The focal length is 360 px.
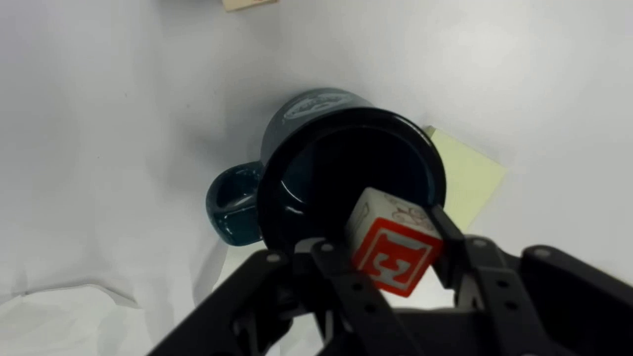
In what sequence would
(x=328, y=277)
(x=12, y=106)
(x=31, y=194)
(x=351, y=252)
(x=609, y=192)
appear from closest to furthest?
(x=328, y=277) < (x=351, y=252) < (x=12, y=106) < (x=31, y=194) < (x=609, y=192)

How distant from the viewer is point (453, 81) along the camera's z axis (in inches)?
10.62

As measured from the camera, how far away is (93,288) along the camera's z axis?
28.4cm

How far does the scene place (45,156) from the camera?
24.3 centimetres

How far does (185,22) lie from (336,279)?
197mm

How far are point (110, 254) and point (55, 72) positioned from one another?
13.5 cm

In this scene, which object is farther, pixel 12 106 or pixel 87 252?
pixel 87 252

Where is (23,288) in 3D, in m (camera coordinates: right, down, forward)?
(-0.227, 0.083, 0.279)

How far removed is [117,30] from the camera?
22.0cm

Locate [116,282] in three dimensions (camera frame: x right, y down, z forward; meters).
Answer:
(-0.162, 0.081, 0.290)

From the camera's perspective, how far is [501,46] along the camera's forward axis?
0.266 meters

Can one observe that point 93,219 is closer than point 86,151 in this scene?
No

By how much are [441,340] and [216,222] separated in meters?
0.145

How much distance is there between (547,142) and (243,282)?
0.299 metres

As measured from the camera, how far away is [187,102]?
0.801 feet

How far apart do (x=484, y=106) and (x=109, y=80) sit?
267 millimetres

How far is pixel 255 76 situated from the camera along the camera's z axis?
0.803 ft

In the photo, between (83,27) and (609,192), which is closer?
(83,27)

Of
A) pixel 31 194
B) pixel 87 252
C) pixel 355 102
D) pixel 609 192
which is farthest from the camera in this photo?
pixel 609 192

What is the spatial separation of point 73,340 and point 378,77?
12.66 inches

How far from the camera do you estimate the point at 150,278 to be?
0.294 m

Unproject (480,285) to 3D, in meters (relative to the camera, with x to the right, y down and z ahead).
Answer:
(0.043, 0.028, 0.097)

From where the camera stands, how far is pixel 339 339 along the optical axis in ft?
0.286
